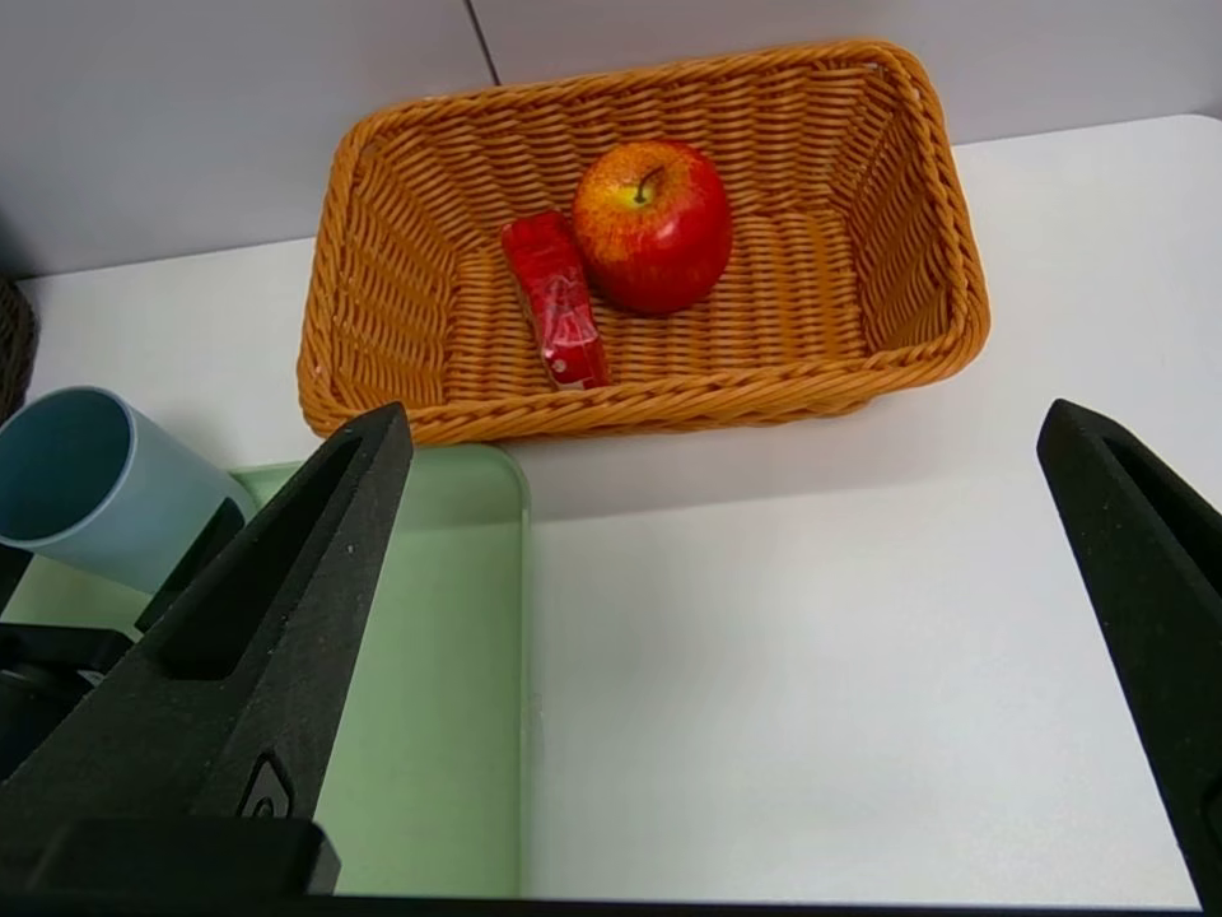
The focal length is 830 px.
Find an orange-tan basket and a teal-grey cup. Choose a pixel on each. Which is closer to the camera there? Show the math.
Orange-tan basket: at (839, 320), depth: about 42.8 cm
Teal-grey cup: at (69, 469), depth: about 37.3 cm
Compare the depths: 37.3 < 42.8
Answer: teal-grey cup
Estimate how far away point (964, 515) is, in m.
0.398
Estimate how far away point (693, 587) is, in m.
0.394
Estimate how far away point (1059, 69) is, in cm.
44.8
